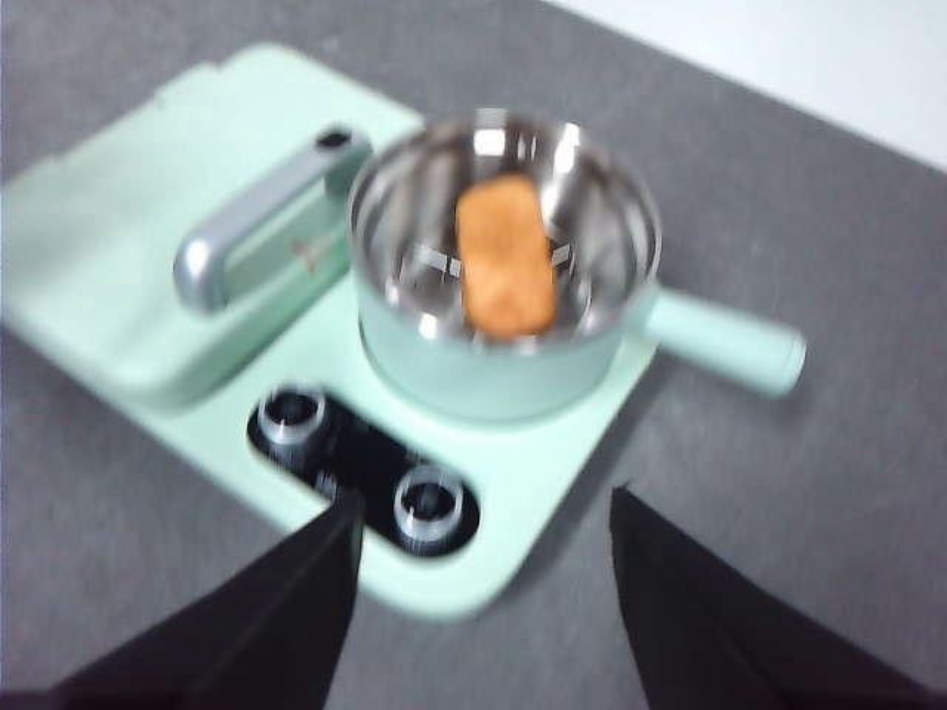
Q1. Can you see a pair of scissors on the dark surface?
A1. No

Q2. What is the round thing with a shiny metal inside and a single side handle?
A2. A toy saucepan

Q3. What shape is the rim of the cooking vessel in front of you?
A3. Round

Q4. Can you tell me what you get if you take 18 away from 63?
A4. 45

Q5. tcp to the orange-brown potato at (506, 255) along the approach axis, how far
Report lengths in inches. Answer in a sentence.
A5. Ignoring sideways offset, the orange-brown potato at (506, 255) is ahead of the fingertips along the gripper's axis by 8 inches.

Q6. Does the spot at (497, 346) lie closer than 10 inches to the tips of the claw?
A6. yes

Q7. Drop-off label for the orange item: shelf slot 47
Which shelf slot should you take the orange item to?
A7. Slot 47

